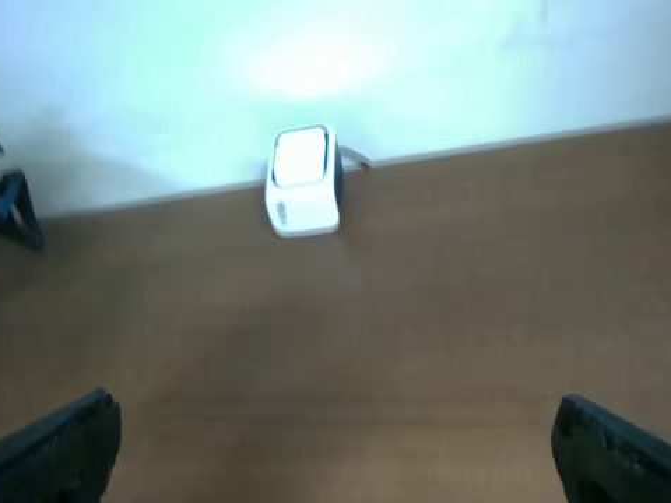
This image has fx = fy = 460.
In this picture, how far from the camera is the point at x=41, y=445?
Answer:
2.8 in
Please determine whether the point at x=123, y=479 is closer to the camera than the point at x=162, y=175.
Answer:
yes
Range to the point at x=154, y=236?
Answer:
26.5 in
how far away is the point at x=380, y=168 from the camera in this shot
Answer:
26.1 in
What is the Euclidean distance between the point at x=587, y=185 and the point at x=154, y=236?
Answer:
23.1 in
is the point at x=552, y=52 further away than 44 in from cam
Answer:
no
How far does the camera sit from the point at x=587, y=185?
Answer:
20.8 in
